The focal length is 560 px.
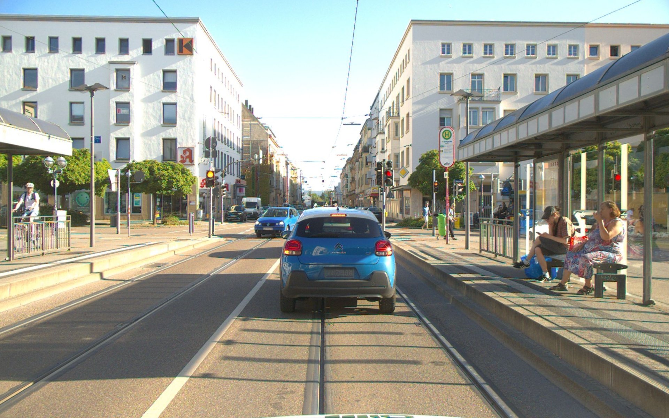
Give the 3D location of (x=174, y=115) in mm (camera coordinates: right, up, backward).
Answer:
(-15426, 8037, -52419)

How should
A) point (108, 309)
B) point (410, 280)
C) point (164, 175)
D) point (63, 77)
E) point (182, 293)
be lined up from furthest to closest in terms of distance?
1. point (63, 77)
2. point (164, 175)
3. point (410, 280)
4. point (182, 293)
5. point (108, 309)

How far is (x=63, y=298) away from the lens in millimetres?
9330

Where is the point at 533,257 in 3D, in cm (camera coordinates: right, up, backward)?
(330, -84, -960)

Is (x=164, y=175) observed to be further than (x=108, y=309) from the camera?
Yes

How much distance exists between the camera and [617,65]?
609 centimetres

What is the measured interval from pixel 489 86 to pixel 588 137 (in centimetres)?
4550

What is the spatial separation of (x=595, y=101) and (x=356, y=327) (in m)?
3.91

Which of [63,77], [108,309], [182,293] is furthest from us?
[63,77]

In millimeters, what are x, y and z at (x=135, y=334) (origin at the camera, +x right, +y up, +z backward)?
(-2478, -1490, -6824)

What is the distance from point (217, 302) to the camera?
900cm

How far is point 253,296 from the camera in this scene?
948 cm

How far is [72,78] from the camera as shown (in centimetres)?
5222

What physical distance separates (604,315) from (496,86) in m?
49.4

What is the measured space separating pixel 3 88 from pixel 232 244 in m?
41.0

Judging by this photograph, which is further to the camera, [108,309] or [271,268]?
[271,268]

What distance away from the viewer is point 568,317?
240 inches

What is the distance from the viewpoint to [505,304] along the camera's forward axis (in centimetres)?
711

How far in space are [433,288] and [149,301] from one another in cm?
507

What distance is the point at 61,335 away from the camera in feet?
22.1

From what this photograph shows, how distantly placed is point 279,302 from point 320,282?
169 centimetres

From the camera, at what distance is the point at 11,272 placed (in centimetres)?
1019

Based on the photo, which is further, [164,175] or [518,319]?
[164,175]
